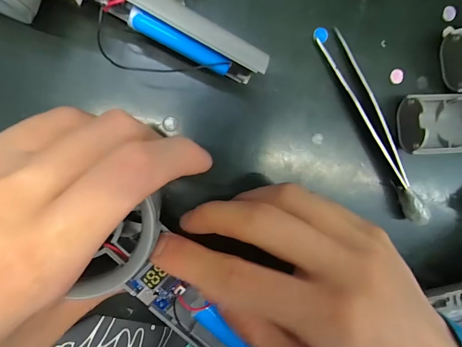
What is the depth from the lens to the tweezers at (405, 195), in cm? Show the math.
Edges: (323, 28), (424, 224)
True size across the line of sight ≈ 12.7 cm
Apparent size = √((424 - 323)² + (224 - 28)²) = 220 px
Focal length ≈ 320 px
Distance from the camera = focal length · true size / apparent size = 320 · 12.7 / 220 = 18.5 cm
